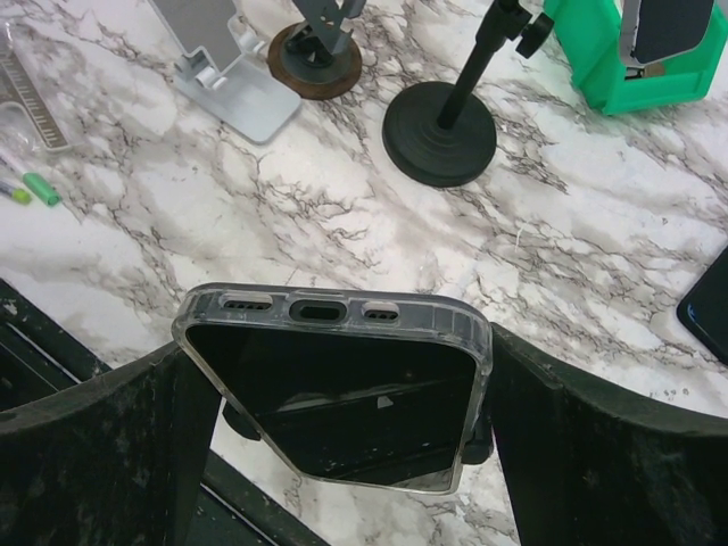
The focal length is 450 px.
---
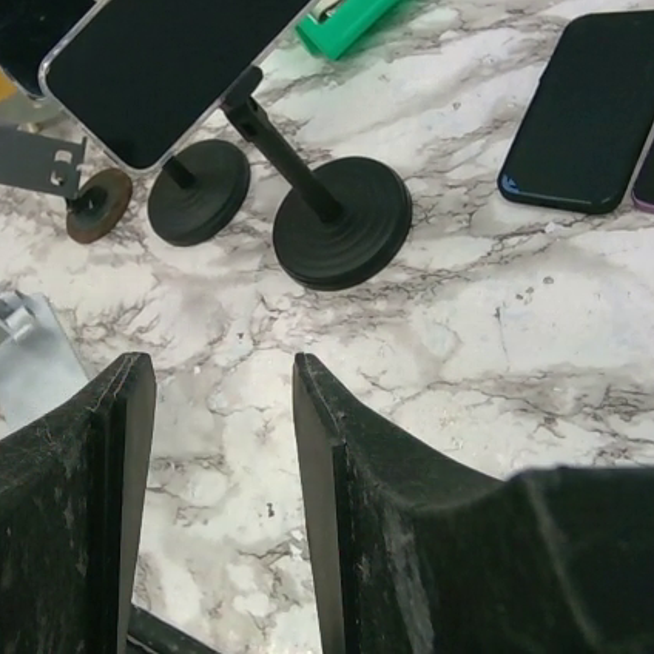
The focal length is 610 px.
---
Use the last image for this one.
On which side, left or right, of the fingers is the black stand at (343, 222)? right
